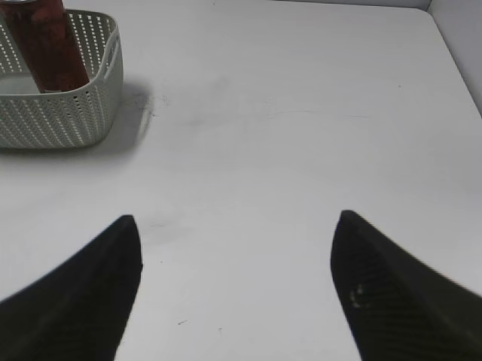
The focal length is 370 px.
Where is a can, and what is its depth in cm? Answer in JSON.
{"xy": [48, 45], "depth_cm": 34.4}
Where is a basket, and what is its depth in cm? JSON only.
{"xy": [68, 113], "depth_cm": 33.8}
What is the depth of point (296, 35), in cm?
56.2
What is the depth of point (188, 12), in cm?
59.8
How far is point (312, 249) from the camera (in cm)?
33.7
